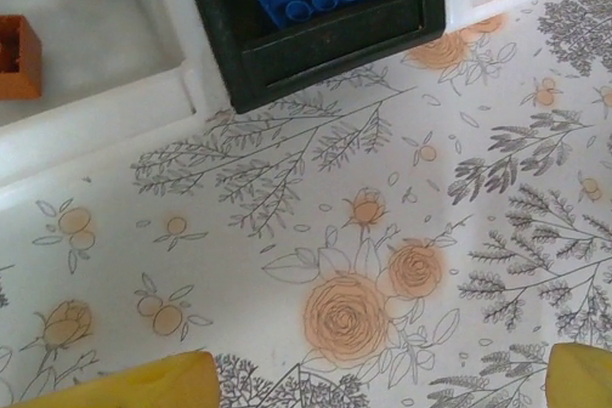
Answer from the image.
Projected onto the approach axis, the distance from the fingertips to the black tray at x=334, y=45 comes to 16.3 centimetres.
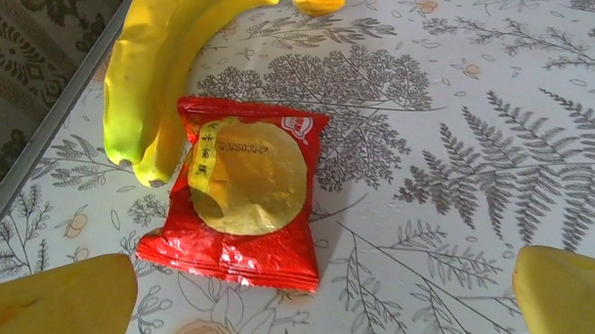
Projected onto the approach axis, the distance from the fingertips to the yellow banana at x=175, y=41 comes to 15.2 centimetres.
